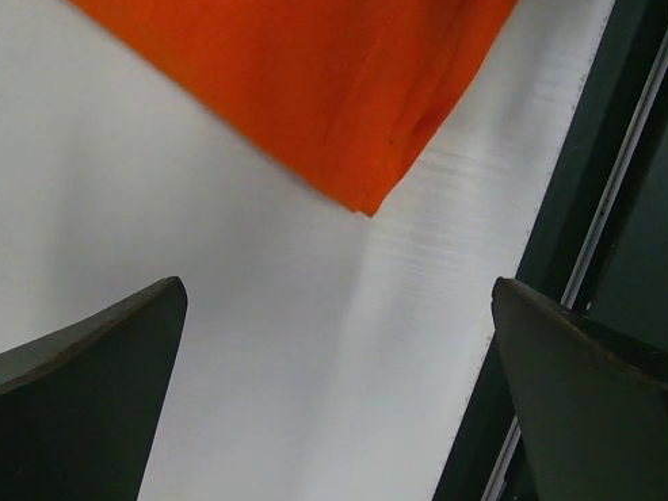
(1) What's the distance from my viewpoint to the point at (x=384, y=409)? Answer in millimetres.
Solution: 240 millimeters.
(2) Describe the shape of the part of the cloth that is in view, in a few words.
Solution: roughly triangular, with a pointed corner
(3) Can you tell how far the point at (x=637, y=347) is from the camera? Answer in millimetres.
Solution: 95 millimeters.
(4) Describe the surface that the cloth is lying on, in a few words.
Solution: a plain white, flat surface
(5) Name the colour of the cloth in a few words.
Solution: bright orange-red
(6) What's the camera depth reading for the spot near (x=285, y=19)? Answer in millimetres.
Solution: 168 millimeters.
